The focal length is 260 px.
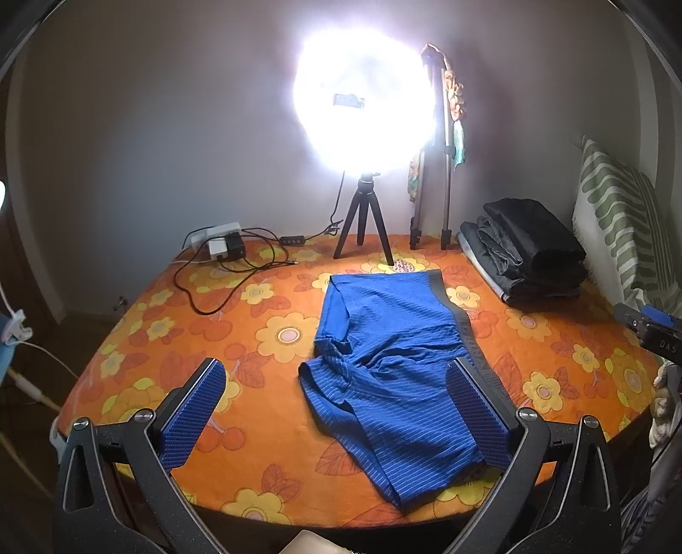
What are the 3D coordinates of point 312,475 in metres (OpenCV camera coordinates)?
(-0.023, 0.176, 0.193)

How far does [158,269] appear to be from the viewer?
2.332ft

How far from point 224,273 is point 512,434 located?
1.808 ft

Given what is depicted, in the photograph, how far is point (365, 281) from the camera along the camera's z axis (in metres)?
0.452

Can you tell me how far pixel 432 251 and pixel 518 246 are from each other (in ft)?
0.710

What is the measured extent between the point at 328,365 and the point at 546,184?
2.536 ft

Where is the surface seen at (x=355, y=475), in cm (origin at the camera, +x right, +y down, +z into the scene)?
(1.6, 17.4, 19.2)

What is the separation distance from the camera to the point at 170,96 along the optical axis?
1.437 ft

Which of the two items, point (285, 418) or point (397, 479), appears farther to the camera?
point (285, 418)

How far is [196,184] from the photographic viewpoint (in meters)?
0.576

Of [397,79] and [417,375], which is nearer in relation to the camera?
[417,375]

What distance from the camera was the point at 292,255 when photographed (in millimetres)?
572

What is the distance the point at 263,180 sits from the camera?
1.910 feet

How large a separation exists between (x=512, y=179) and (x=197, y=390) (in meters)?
0.784

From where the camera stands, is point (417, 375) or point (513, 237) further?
point (513, 237)

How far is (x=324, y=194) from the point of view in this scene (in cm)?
60.4

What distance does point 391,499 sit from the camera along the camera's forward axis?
16.6 centimetres

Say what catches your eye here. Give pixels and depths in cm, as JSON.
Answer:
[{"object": "orange flowered cloth", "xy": [171, 341], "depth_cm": 34.7}, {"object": "small tripod", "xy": [362, 222], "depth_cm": 55.3}]
